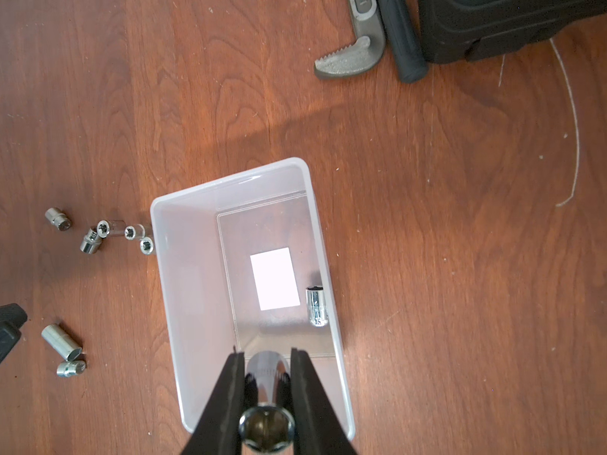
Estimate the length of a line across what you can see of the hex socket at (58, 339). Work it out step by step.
True span ≈ 4.9 cm
Endpoints: (46, 327), (76, 357)
Span in pixels = √((76 - 46)² + (357 - 327)²) = 42 px
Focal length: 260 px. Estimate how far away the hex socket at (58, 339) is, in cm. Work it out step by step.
Depth = focal length · true span / span in pixels = 260 · 4.9 / 42 = 30.3 cm
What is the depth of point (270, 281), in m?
0.22
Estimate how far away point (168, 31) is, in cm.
25.5
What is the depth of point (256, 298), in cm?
22.3
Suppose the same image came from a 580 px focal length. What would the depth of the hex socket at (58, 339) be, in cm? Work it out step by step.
Depth = focal length · true span / span in pixels = 580 · 4.9 / 42 = 67.7 cm
